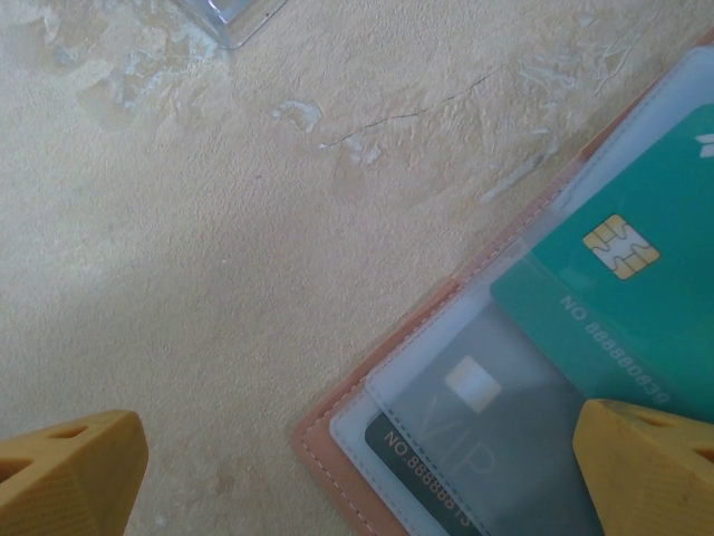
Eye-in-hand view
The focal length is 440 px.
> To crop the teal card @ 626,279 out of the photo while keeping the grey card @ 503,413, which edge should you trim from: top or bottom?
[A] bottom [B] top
B
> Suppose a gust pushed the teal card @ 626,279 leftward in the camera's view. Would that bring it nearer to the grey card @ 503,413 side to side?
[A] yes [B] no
A
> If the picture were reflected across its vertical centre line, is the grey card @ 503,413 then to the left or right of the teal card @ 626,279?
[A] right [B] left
A
